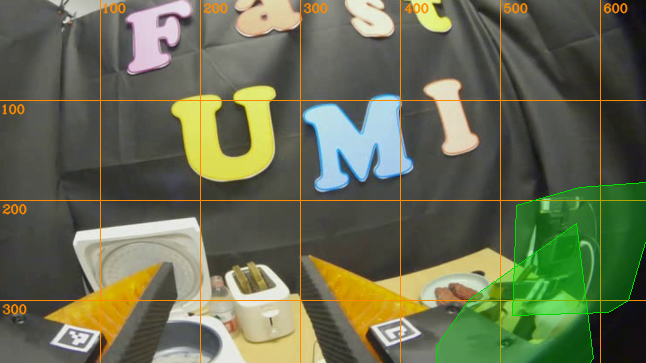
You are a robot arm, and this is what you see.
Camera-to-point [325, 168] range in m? 0.937
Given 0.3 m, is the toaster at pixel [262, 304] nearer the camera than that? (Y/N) N
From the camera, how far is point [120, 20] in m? 0.753
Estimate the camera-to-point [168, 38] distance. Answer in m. 0.807
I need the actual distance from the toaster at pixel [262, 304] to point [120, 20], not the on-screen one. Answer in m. 1.314
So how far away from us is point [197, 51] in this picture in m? 0.832
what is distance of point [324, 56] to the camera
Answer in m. 0.914
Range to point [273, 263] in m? 0.926
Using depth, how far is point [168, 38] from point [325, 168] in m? 0.814
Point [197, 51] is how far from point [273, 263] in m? 0.906
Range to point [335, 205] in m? 0.951
